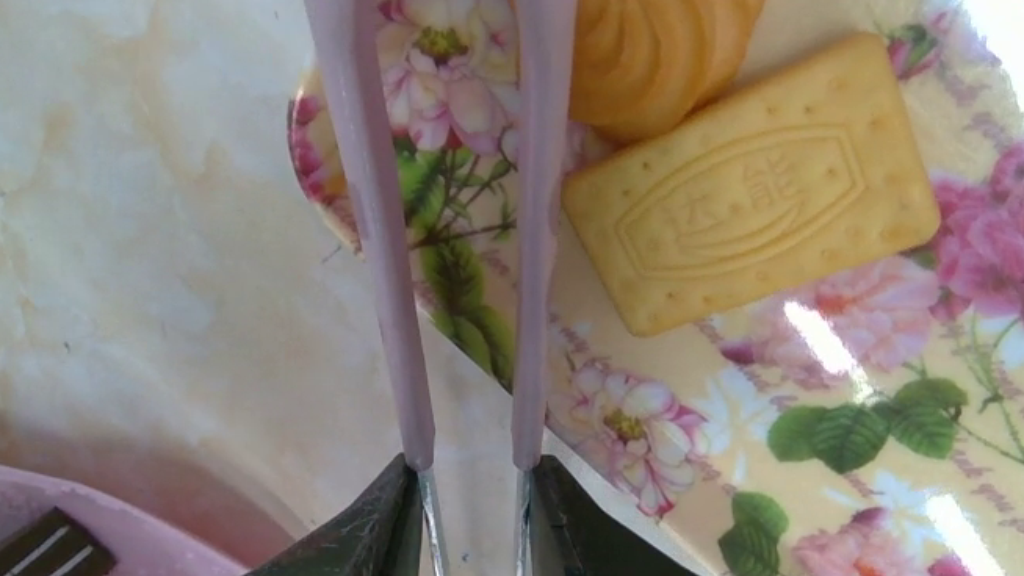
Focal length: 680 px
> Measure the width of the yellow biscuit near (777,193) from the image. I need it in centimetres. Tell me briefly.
It's about 3.5 centimeters across.
